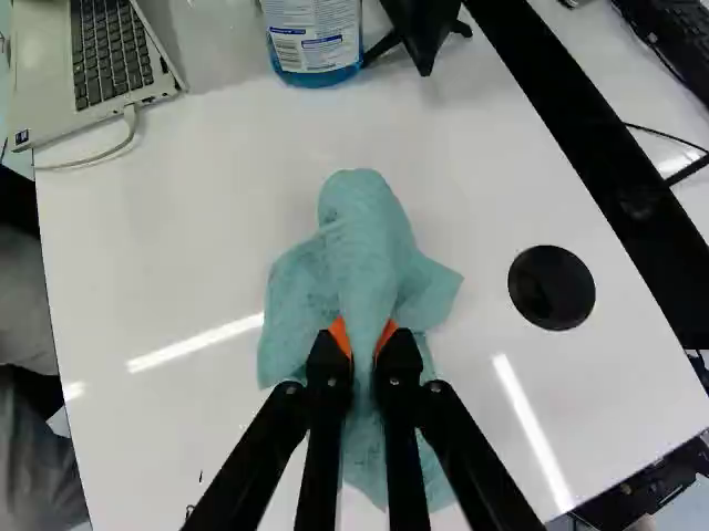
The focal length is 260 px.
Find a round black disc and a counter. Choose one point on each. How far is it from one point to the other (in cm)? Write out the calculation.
Round black disc: pixel (552, 288), depth ≈ 26.8 cm
Counter: pixel (165, 266), depth ≈ 27.6 cm
Difference across the image ≈ 40.0 cm
Depth difference = 27.6 − 26.8 = 0.8 cm
Total distance = √(difference across the image² + depth difference²) = √(40.0² + 0.8²) = 40.0 cm
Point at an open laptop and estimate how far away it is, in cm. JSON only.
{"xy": [105, 55], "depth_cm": 32.1}
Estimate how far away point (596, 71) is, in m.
0.318
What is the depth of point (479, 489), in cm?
8.5
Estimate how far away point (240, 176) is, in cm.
29.7
